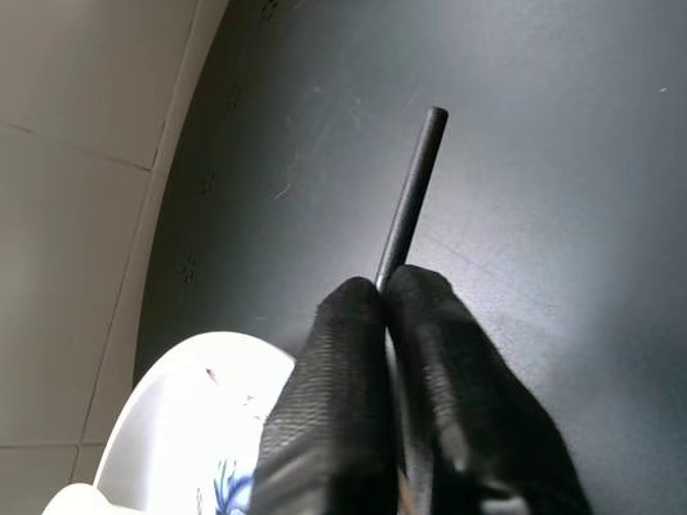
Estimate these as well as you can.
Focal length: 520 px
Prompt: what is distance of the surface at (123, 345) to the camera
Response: 37.2 cm from the camera.

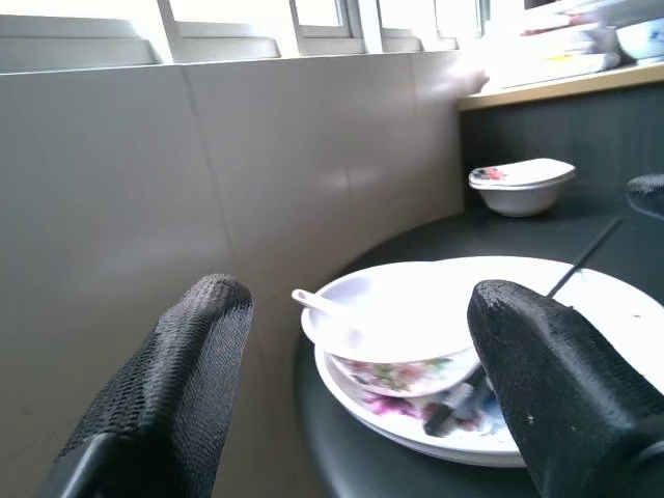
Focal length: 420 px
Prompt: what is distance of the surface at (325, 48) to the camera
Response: 61.4 cm from the camera.

